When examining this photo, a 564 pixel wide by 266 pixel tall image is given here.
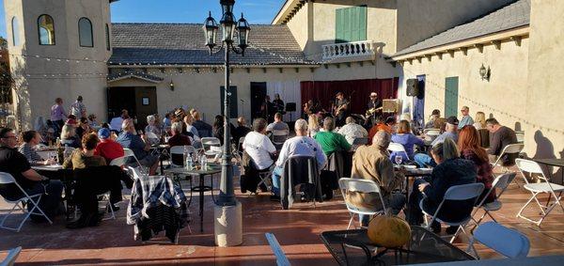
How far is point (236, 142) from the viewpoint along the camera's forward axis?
9.60 metres

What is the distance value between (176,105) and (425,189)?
13.6m

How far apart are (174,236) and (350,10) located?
13.4 metres

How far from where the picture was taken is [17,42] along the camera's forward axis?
14.4 meters

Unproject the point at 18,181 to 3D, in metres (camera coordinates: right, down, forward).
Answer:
(-3.46, 0.64, 5.46)

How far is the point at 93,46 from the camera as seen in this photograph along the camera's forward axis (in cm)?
1534

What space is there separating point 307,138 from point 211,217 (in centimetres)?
178

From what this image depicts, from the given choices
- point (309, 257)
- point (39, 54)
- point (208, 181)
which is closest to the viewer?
point (309, 257)

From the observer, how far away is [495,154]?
24.8ft

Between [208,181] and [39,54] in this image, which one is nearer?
[208,181]

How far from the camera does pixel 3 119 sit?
15.8 m

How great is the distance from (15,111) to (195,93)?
6400 millimetres

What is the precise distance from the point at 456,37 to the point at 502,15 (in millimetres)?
1474

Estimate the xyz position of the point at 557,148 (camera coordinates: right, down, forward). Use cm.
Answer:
(460, 25, 695)

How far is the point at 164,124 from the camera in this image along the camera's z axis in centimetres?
1129

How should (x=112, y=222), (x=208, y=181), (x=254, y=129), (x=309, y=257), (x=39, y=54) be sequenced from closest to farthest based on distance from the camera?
1. (x=309, y=257)
2. (x=112, y=222)
3. (x=254, y=129)
4. (x=208, y=181)
5. (x=39, y=54)

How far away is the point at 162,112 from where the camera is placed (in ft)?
55.0

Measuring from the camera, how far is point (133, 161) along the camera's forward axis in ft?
23.7

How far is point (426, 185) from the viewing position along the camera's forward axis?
4664 millimetres

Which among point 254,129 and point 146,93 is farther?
point 146,93

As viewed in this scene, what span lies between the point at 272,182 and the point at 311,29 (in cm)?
1195

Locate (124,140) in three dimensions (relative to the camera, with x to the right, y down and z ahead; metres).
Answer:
(-2.72, 0.13, 7.20)

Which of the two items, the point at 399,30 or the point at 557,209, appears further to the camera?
the point at 399,30
